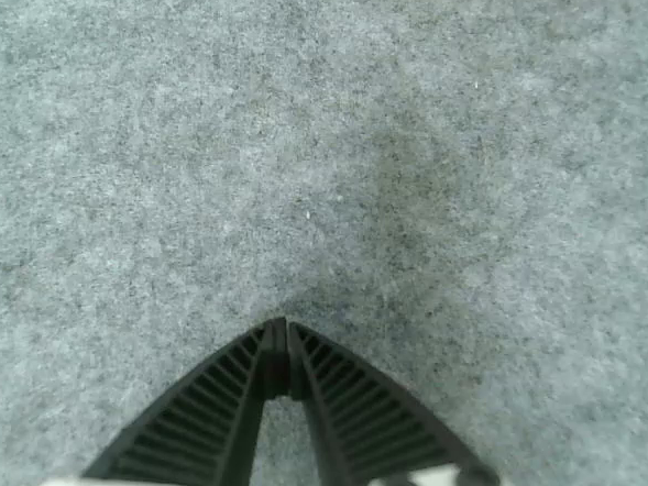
Operator: Tell me the distance from the viewpoint to the point at (136, 470). Measure in millimeters. Reply in plain English.
Robot: The camera is separated from the point at (136, 470) by 77 mm.
Operator: Which lies at the greater depth: the point at (603, 407) or the point at (184, 23)? Reply in plain English.
Robot: Between the point at (603, 407) and the point at (184, 23), the more distant from the lens is the point at (184, 23).
Operator: Depth of the point at (90, 365) from the viewer in millimeters? Reply in plain English.
Robot: The camera sees the point at (90, 365) at a depth of 150 mm.
